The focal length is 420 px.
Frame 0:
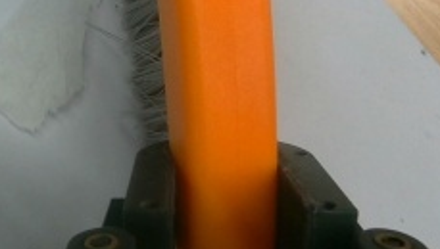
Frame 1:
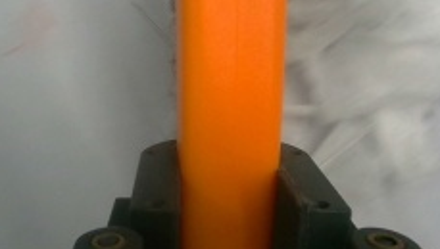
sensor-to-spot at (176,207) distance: 7.6 cm.
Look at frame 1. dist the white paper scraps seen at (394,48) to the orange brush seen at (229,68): 12.4 cm.
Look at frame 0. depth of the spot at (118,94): 15.5 cm.
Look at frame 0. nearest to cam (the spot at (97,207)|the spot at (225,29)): The spot at (225,29).
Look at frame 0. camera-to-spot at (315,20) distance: 19.2 cm.
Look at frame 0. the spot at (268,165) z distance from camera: 9.0 cm.
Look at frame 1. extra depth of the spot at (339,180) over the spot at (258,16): 8.4 cm.
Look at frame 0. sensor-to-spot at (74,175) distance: 14.5 cm.
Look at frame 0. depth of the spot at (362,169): 19.0 cm.
